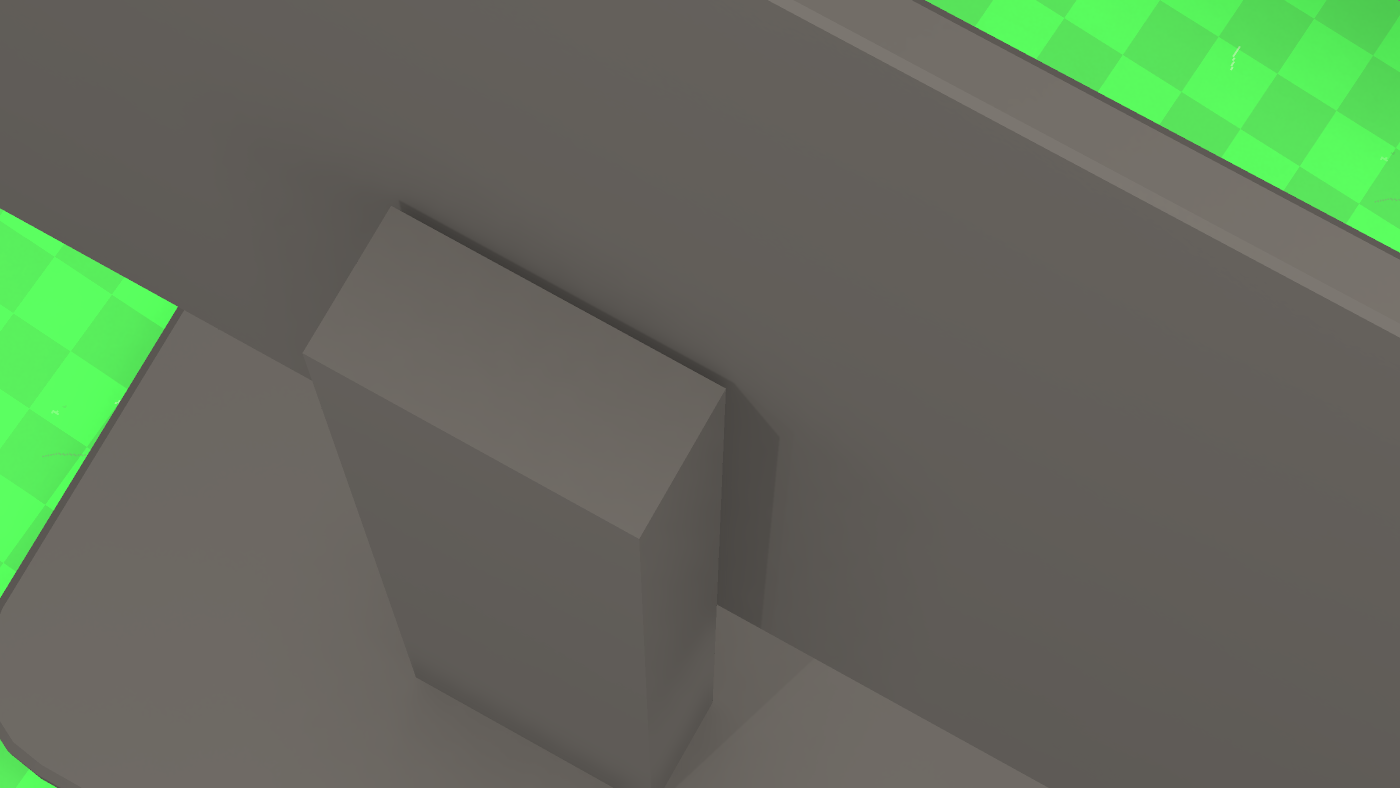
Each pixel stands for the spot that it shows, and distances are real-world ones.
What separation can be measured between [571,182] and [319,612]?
13.15 inches

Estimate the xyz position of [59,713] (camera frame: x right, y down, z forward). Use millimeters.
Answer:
(-130, 65, 875)

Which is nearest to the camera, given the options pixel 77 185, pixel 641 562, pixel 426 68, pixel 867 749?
pixel 426 68

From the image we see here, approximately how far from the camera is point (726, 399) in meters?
0.63

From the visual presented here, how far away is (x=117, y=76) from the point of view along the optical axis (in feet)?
2.12

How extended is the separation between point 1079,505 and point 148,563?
1.146 ft

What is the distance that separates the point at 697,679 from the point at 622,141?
0.981 feet

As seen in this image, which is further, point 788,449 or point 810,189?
point 788,449

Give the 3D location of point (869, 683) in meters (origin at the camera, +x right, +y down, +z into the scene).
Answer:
(0.030, 0.052, 0.774)

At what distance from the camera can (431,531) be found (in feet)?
2.29

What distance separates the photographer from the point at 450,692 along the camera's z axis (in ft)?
2.86

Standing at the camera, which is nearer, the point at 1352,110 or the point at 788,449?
the point at 788,449

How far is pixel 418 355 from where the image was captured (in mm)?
615

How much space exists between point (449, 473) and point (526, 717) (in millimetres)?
210

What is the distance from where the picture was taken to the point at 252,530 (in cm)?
88.4

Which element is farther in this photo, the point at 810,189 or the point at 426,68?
the point at 426,68

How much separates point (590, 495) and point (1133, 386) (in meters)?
0.12

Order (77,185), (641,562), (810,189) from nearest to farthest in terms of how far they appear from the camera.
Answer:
(810,189)
(641,562)
(77,185)

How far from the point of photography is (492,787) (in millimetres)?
872

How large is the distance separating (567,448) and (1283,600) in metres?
0.11

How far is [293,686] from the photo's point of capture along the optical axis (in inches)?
34.52

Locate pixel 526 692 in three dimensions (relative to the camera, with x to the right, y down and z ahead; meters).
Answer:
(-0.033, 0.056, 0.812)

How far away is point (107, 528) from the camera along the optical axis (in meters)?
0.88
